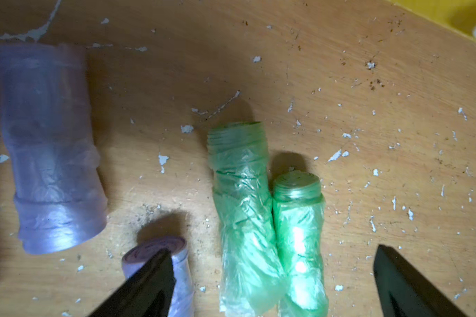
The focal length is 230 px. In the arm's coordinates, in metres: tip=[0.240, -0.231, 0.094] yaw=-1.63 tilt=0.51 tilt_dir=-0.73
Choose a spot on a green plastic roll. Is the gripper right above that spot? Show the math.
Green plastic roll: pixel (254, 284)
Spot straight below the gripper: (242, 204)
Error right in the image ≈ 0.006 m
Error up in the image ≈ -0.048 m
Image right, in the arm's axes = (cos(yaw), sin(yaw)) = (cos(-1.63), sin(-1.63)) = (-0.059, -0.998)
Image up, in the arm's axes = (-sin(yaw), cos(yaw)) = (0.998, -0.059)
Move = error right * image right + error up * image up = 0.006 * (-0.059, -0.998) + (-0.048) * (0.998, -0.059) = (-0.048, -0.003) m
New position = tip + move = (0.240, -0.231) + (-0.048, -0.003) = (0.192, -0.234) m
Length of the move = sqrt((-0.048)^2 + (-0.003)^2) = 0.048 m
Lined up (within 0.02 m)? 0.048 >= 0.02, so no
